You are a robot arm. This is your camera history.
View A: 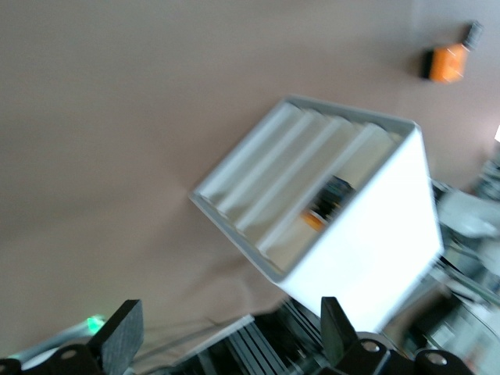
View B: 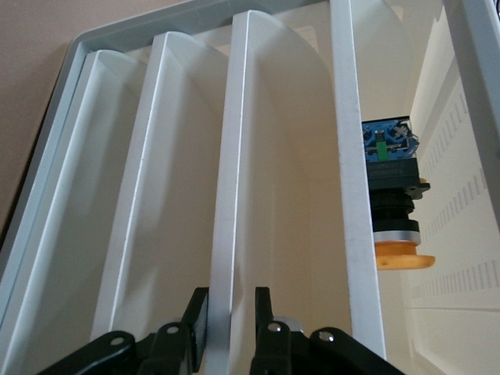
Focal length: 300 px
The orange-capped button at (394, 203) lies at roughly 14.8 centimeters from the camera.
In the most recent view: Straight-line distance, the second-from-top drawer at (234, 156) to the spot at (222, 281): 6.6 centimeters.
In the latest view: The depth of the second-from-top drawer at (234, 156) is 16.7 centimeters.
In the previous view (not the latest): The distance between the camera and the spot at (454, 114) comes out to 96.9 centimeters.
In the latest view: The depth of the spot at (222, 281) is 14.5 centimeters.
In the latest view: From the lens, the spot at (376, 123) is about 16.1 centimeters away.
